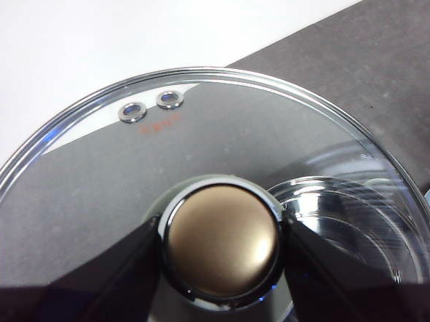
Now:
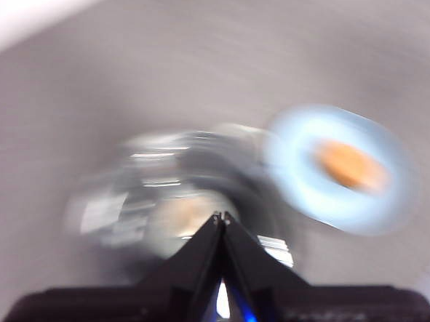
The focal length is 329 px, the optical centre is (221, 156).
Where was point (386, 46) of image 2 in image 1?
out of view
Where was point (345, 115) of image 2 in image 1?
out of view
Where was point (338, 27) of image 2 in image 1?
out of view
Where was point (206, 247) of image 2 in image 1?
on the gripper
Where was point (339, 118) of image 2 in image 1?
out of view
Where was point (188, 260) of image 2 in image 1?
on the gripper
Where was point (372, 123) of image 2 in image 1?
out of view
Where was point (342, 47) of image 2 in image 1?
out of view
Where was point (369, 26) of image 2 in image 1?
out of view
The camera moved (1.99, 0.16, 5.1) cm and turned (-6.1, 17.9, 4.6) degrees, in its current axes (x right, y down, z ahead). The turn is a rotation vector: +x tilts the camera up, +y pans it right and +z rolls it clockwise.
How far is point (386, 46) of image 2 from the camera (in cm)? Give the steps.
Match in image 1: out of view, so can't triangulate
Depth ≈ 66.4 cm
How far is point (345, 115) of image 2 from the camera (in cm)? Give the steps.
Match in image 1: out of view, so can't triangulate
Depth ≈ 58.9 cm
